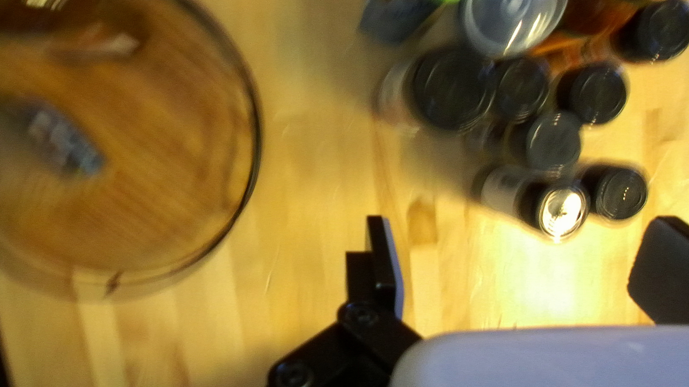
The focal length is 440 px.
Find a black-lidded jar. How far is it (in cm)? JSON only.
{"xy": [590, 93], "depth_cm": 30.7}
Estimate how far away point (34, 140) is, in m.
0.286
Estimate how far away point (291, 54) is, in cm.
38.7
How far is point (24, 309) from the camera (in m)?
0.400
